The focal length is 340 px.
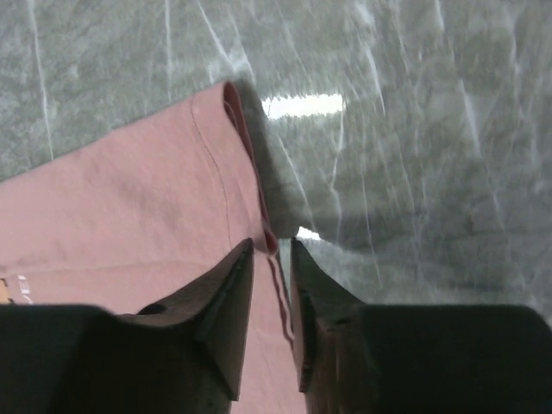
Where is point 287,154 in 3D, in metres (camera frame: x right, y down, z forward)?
(0.002, -0.022, 0.152)

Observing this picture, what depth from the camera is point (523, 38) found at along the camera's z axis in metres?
0.10

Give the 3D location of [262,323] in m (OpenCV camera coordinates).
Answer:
(-0.011, 0.066, 0.188)

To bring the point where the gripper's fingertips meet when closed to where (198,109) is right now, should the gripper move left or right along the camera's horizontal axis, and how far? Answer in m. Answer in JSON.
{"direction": "left", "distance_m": 0.034}

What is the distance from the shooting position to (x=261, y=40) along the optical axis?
0.14m

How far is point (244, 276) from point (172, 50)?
11.5 centimetres

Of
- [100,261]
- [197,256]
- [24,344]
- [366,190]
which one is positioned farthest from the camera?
[100,261]

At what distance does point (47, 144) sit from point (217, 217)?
0.519ft

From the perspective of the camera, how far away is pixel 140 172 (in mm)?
190

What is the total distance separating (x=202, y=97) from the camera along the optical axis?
15.4cm

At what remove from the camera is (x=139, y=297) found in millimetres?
236

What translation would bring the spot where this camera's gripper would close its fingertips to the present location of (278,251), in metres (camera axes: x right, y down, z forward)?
(0.003, 0.005, 0.022)

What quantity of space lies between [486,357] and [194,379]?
53 mm

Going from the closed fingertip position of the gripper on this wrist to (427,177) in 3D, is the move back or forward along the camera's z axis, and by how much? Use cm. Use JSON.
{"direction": "back", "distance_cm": 2.2}

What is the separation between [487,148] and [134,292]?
22.8 cm

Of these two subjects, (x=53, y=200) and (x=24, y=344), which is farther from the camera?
(x=53, y=200)

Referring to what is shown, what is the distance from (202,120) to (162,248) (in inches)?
3.29

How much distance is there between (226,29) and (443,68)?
0.300 feet

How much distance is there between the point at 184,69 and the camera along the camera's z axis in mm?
165

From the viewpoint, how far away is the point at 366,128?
133 millimetres

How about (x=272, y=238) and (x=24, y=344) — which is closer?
(x=24, y=344)

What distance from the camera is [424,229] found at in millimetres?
134

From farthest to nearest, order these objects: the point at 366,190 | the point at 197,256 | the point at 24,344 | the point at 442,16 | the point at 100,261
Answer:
1. the point at 100,261
2. the point at 197,256
3. the point at 366,190
4. the point at 442,16
5. the point at 24,344

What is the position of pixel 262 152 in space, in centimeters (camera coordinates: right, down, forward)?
(-1.0, -2.4, 15.8)

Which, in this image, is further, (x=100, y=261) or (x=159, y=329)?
(x=100, y=261)

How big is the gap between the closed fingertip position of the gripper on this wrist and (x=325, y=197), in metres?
0.03

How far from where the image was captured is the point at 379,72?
4.90 inches
